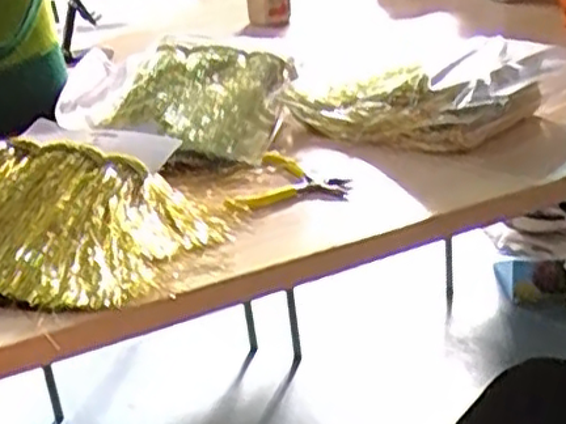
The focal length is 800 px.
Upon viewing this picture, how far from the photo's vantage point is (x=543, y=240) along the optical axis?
168.1 centimetres

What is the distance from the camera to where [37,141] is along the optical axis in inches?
29.61

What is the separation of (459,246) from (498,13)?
52.0 centimetres

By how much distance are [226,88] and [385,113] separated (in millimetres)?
170

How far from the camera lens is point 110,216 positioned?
63.1cm

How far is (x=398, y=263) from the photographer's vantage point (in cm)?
175.1

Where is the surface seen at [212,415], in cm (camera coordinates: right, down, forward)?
(-14.1, 41.0, 161.3)

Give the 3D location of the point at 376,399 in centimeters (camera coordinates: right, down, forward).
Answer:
(20.6, 41.4, 176.3)

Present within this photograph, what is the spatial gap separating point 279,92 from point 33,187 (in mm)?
293

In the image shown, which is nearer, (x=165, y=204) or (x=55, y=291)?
(x=55, y=291)

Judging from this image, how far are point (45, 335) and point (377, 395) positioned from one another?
1.318 m

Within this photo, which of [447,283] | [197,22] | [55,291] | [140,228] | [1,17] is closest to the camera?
[55,291]

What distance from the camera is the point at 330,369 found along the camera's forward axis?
1.787 m

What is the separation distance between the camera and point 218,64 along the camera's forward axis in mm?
865

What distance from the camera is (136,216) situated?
2.148 ft

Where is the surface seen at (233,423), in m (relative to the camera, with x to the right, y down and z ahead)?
(-0.097, 0.420, 1.589)

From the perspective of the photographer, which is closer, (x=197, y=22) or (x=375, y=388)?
(x=197, y=22)

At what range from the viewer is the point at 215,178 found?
2.404ft

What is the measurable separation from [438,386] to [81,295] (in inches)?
49.73

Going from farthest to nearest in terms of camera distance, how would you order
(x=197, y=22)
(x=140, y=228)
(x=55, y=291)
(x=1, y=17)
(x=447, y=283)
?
(x=447, y=283)
(x=197, y=22)
(x=1, y=17)
(x=140, y=228)
(x=55, y=291)

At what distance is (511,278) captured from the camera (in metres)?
1.880

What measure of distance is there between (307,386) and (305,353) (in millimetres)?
72

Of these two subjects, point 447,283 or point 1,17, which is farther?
point 447,283
